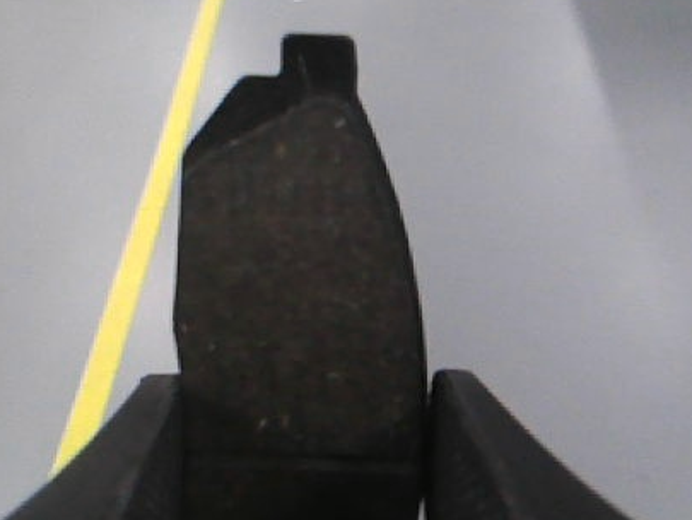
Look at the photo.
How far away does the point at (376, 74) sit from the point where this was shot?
2.03 m
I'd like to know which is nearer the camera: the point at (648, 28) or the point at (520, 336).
the point at (520, 336)
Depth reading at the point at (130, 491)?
0.09 m
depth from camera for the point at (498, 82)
1.99 m
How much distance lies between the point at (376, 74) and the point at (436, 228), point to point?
0.58 m
